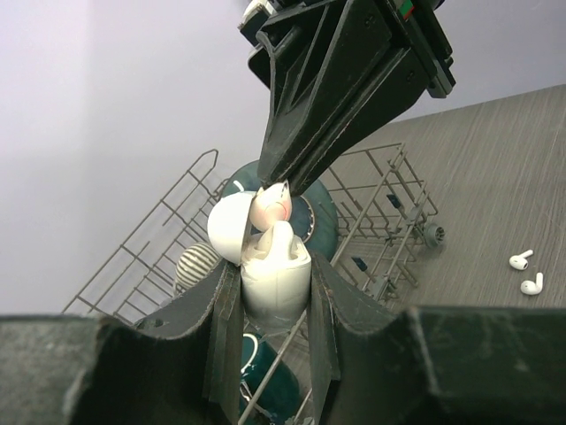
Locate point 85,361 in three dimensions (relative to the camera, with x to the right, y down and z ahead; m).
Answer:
(-0.018, 0.014, 0.032)

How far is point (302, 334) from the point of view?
1.715 feet

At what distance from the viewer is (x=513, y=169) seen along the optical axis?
0.521 meters

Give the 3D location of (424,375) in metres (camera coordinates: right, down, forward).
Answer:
(0.015, 0.017, 0.036)

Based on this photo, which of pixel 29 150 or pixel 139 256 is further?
pixel 139 256

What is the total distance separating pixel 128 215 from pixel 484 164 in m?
0.658

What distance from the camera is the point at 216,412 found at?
3.12 inches

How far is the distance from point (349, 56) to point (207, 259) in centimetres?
60.5

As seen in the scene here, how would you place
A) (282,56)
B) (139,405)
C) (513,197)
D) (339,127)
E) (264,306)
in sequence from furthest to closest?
(513,197) → (282,56) → (339,127) → (264,306) → (139,405)

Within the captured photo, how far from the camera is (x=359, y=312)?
0.259ft

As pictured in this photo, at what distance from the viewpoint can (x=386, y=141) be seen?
2.649 feet

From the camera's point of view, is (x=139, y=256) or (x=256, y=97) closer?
(x=139, y=256)

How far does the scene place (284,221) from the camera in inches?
5.18

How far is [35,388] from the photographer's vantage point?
0.099ft

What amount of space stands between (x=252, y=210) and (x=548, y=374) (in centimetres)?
10.9

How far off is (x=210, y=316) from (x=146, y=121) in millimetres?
724

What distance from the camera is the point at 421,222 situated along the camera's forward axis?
1.553ft

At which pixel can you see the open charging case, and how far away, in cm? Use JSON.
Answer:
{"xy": [276, 276], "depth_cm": 11.2}
